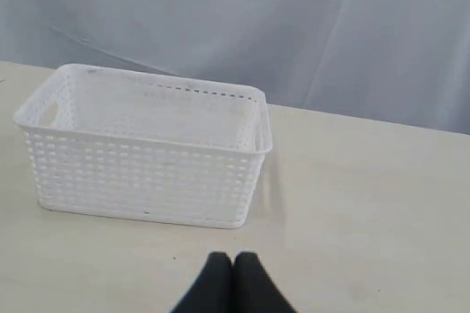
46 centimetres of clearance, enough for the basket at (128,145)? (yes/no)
yes

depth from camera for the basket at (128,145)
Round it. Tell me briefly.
36 centimetres or so.

